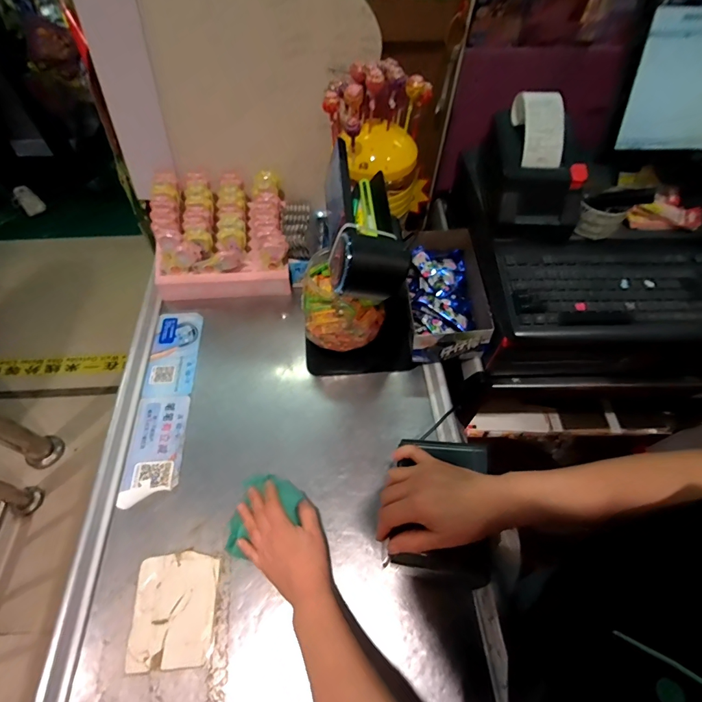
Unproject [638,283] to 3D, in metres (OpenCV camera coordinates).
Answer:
(0.427, -0.100, 0.575)

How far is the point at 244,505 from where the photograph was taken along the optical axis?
0.52m

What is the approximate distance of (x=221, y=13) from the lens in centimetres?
53.7

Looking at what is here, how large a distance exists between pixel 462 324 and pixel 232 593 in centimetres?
51.4

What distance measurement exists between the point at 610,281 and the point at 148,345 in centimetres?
74.7

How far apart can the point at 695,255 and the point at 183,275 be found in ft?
2.74

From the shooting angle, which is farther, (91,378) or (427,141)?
(91,378)

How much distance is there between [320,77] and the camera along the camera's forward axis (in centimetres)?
59.8

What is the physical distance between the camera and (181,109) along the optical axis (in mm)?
628

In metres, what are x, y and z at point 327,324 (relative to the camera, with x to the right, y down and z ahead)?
(-0.035, -0.040, 0.578)

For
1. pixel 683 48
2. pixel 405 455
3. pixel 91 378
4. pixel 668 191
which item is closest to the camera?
pixel 405 455

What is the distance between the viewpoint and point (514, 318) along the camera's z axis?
548 mm

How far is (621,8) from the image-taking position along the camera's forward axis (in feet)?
2.44

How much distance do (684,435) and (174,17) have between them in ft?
3.93

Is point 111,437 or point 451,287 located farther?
point 451,287

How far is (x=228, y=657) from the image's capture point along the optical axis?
17.67 inches

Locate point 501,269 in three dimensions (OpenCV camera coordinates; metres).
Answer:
(0.229, -0.123, 0.587)

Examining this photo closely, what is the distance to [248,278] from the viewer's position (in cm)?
71.2

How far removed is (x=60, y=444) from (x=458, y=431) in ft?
4.80

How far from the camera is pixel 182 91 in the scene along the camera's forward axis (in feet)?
2.00

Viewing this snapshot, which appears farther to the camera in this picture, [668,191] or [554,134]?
[668,191]

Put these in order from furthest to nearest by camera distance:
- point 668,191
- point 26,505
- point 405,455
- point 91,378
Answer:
point 91,378
point 26,505
point 668,191
point 405,455

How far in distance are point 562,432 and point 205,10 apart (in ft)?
3.13
